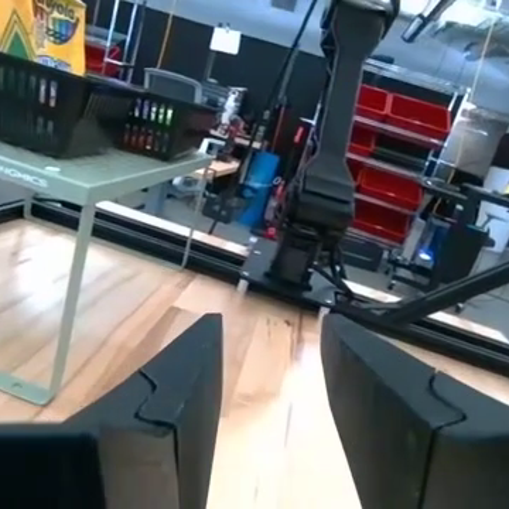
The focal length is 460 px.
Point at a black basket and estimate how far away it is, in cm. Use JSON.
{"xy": [61, 113], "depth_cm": 28.1}
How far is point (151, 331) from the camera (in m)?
0.430
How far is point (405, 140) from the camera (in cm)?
375.1
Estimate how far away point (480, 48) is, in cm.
413.8
